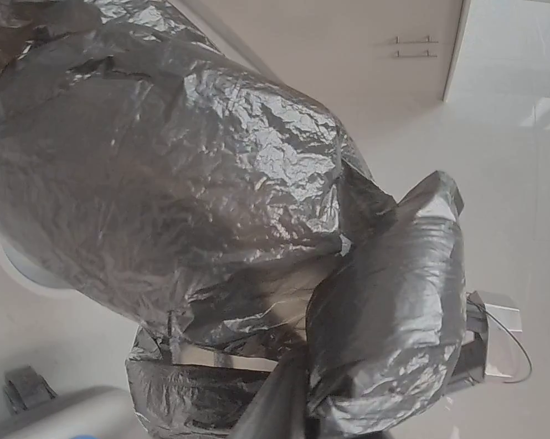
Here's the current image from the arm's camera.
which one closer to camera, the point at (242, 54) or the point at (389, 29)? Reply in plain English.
Should be the point at (389, 29).

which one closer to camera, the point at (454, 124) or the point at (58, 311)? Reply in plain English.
Should be the point at (58, 311).

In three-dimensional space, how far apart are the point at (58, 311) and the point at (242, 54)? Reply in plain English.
About 96.9 cm.

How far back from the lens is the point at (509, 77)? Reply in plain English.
Somewhere near 87.6 cm.

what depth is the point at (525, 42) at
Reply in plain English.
Roughly 82.8 cm from the viewpoint.

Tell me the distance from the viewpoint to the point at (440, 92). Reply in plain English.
Maybe 97.8 cm.

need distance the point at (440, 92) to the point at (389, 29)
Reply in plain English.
Roughly 45.3 cm in a straight line.

